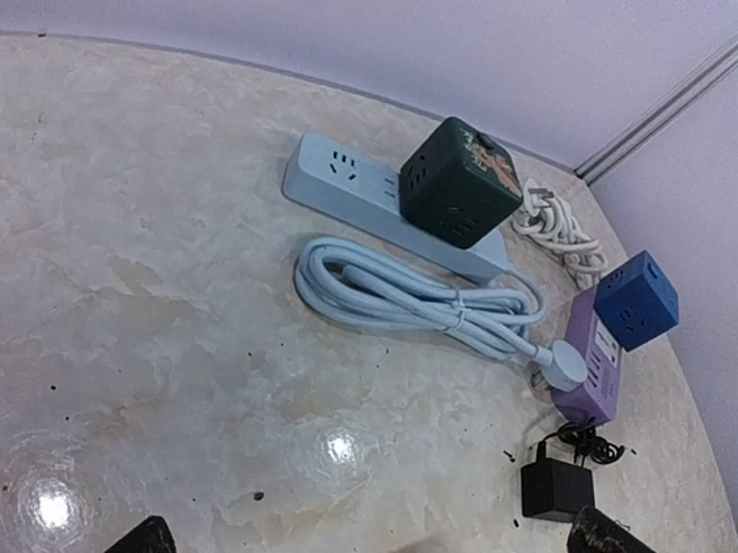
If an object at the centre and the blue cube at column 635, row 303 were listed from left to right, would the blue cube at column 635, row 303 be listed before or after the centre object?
After.
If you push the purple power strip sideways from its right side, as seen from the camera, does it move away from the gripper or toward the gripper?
Toward the gripper.
